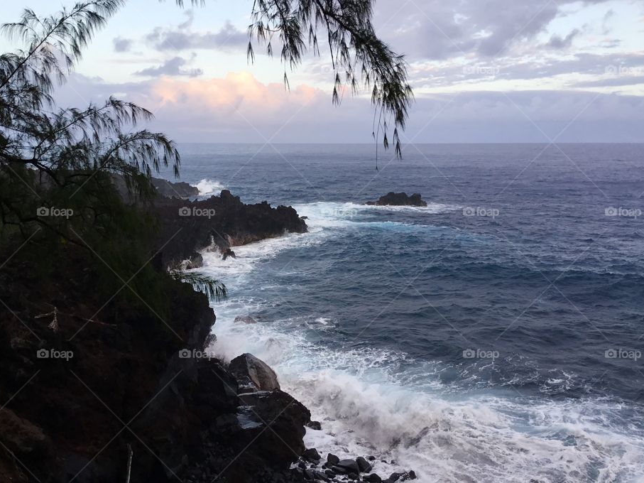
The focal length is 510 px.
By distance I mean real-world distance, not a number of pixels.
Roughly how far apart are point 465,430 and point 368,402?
10.3ft

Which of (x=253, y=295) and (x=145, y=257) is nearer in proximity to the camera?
(x=145, y=257)

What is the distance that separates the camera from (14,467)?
26.0 ft

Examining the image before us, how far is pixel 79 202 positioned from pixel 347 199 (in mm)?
57453

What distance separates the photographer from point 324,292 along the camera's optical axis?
28.1 metres

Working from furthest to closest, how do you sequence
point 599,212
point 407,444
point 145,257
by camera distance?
point 599,212, point 407,444, point 145,257

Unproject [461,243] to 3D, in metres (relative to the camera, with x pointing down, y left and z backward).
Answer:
(0.14, -10.69, -39.03)

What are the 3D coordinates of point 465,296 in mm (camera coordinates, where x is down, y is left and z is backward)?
(2976, -7752, -27467)

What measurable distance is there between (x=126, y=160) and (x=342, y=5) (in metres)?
3.52

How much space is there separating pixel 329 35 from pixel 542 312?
911 inches

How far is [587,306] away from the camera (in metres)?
25.7

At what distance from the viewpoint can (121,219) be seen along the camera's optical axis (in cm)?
675

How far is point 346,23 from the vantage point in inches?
197

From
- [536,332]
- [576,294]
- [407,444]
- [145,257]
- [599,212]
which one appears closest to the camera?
[145,257]

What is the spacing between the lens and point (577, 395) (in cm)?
1699

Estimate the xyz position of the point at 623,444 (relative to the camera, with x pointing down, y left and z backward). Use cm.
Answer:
(561, -830, -1398)

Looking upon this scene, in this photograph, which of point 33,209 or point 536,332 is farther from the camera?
point 536,332

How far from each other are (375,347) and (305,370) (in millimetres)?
3584

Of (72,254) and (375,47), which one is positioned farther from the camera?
(72,254)

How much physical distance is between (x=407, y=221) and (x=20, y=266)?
40.5 metres

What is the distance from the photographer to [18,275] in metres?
11.3

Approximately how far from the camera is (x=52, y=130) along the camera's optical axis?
6514mm

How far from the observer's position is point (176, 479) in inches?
455
